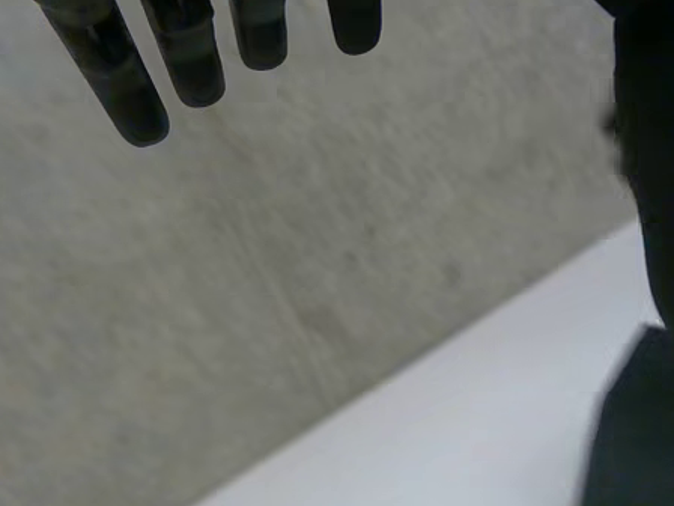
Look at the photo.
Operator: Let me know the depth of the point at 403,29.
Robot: 73.8cm.
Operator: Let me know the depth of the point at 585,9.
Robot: 84.2cm.
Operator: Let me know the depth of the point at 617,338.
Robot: 54.8cm.
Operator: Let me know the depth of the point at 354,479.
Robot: 51.0cm.
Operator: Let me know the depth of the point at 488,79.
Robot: 77.8cm.
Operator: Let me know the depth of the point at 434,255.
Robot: 73.7cm.
